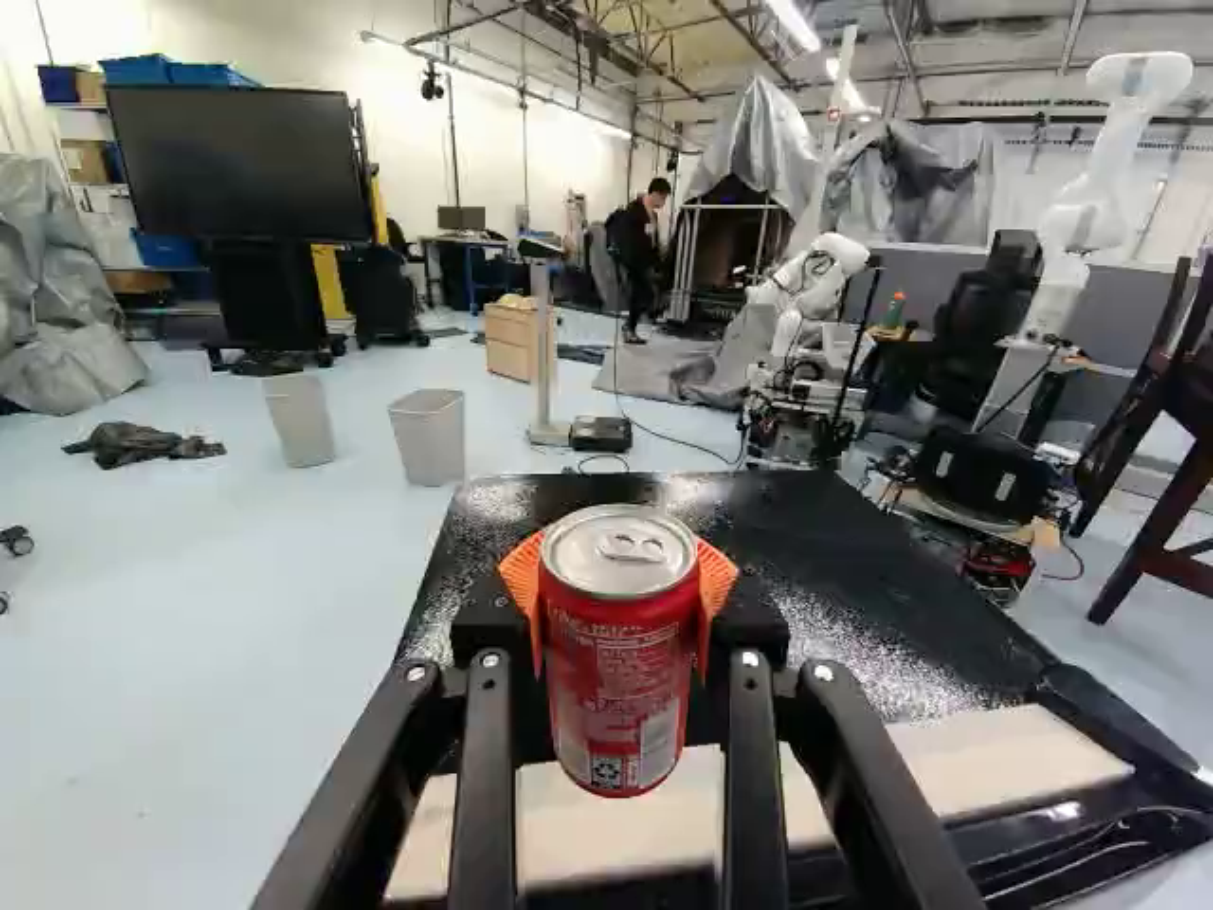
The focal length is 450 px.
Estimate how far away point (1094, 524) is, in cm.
215.3
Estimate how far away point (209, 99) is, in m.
2.65
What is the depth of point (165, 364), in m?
3.55
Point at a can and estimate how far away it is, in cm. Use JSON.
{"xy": [616, 564], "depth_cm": 14.9}
